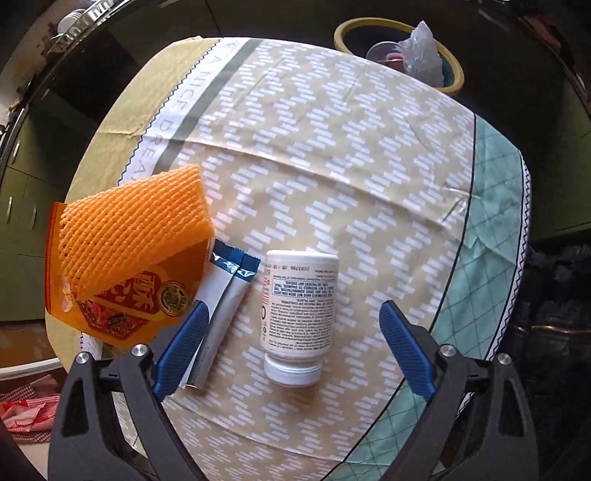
depth of the white pill bottle
Measure in millimetres. Digits only. Don't guess: give 'null' if it isn't shown. 145
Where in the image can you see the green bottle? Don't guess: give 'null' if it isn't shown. null
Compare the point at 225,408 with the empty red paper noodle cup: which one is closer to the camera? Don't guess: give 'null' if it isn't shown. null
Locate the tabletop with one point. Don't guess: give 'null' if it isn't shown. 332,155
